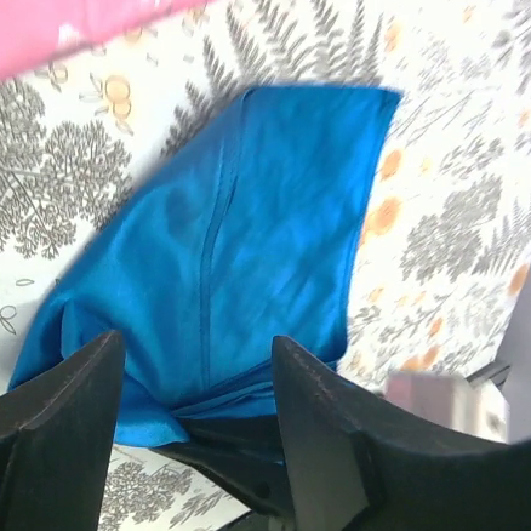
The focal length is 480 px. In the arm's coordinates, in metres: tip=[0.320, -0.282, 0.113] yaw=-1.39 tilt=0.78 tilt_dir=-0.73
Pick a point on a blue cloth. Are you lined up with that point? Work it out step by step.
Blue cloth: pixel (227, 256)
Going straight down, the gripper lands at: (75, 262)
Offset right in the picture ≈ 0.086 m
Offset up in the picture ≈ -0.017 m
Picture right, in the arm's axes = (cos(yaw), sin(yaw)) = (cos(-1.39), sin(-1.39)) = (0.180, -0.984)
Picture up, in the arm's axes = (-sin(yaw), cos(yaw)) = (0.984, 0.180)
Move = offset right × picture right + offset up × picture up = 0.086 × (0.180, -0.984) + (-0.017) × (0.984, 0.180) = (-0.001, -0.088) m
New position = tip + move = (0.320, -0.282) + (-0.001, -0.088) = (0.319, -0.370) m
Length of the move = √((-0.001)² + (-0.088)²) = 0.088 m
Lined up (within 0.02 m)? 0.088 ≥ 0.02, so no
